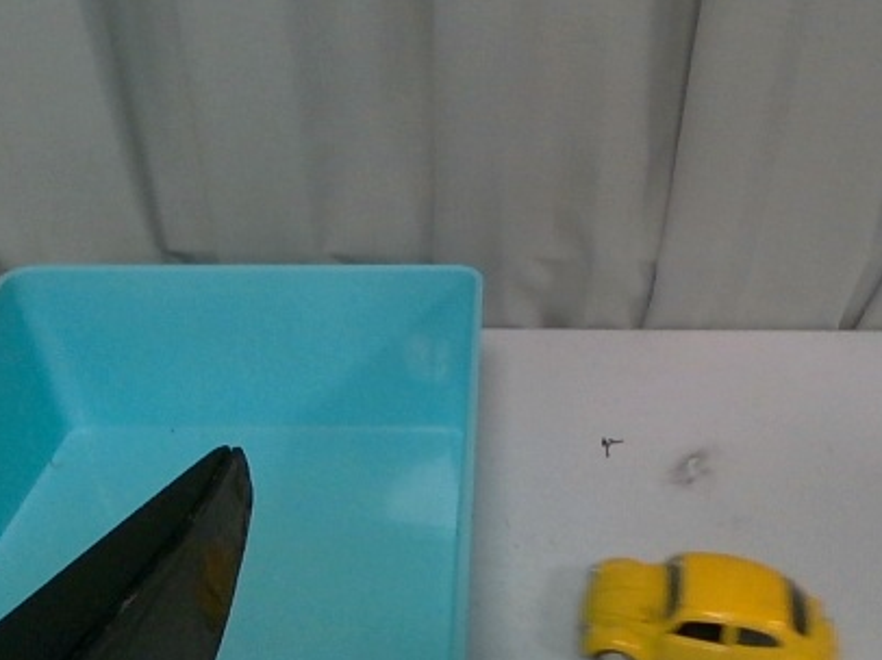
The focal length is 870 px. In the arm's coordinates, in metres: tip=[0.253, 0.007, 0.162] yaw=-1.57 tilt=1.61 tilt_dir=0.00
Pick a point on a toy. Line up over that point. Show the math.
Toy: at (704, 624)
Where the gripper would land: below the image
Gap right in the image ≈ 0.077 m
Gap up in the image ≈ 0.163 m
Image right, in the arm's axes = (cos(yaw), sin(yaw)) = (cos(-1.57), sin(-1.57)) = (0.001, -1.000)
Image up, in the arm's axes = (-sin(yaw), cos(yaw)) = (1.000, 0.001)
Move = gap right * image right + gap up * image up = 0.077 * (0.001, -1.000) + 0.163 * (1.000, 0.001) = (0.163, -0.077) m
Goal = tip + move = (0.253, 0.007) + (0.163, -0.077) = (0.416, -0.070) m
Length of the move = sqrt(0.163^2 + (-0.077)^2) = 0.180 m
Already lined up (within 0.02 m)? 0.180 >= 0.02, so no
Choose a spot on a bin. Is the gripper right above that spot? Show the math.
Bin: at (142, 478)
Where the gripper would land: below the image
Gap right in the image ≈ -0.193 m
Gap up in the image ≈ 0.272 m
Image right, in the arm's axes = (cos(yaw), sin(yaw)) = (cos(-1.57), sin(-1.57)) = (0.001, -1.000)
Image up, in the arm's axes = (-sin(yaw), cos(yaw)) = (1.000, 0.001)
Move = gap right * image right + gap up * image up = -0.193 * (0.001, -1.000) + 0.272 * (1.000, 0.001) = (0.272, 0.193) m
Goal = tip + move = (0.253, 0.007) + (0.272, 0.193) = (0.525, 0.200) m
Length of the move = sqrt(0.272^2 + 0.193^2) = 0.334 m
Lined up (within 0.02 m)? 0.334 >= 0.02, so no
